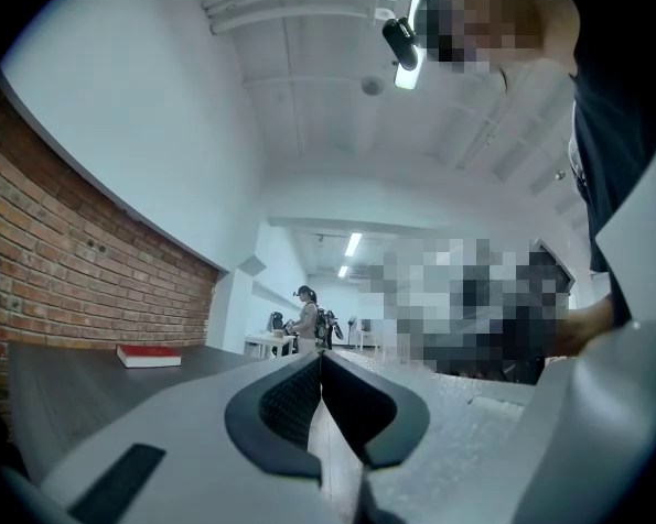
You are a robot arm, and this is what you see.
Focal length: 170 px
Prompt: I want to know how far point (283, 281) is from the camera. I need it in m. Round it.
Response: ~3.4 meters

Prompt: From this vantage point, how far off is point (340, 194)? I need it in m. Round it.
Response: ~2.0 meters

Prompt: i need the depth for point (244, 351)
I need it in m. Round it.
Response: ~1.9 meters

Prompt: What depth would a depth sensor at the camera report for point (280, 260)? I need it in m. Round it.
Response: ~3.2 meters

